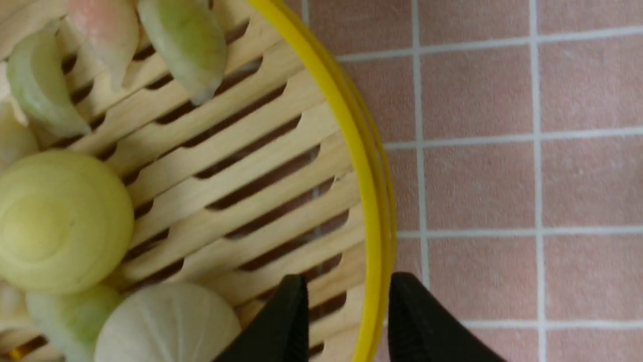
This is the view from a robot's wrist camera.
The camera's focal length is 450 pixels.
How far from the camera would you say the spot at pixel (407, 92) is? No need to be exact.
about 195 mm
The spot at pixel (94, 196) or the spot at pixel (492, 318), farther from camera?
the spot at pixel (492, 318)
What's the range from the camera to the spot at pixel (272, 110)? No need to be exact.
about 173 mm
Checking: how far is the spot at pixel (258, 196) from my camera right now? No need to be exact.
about 176 mm
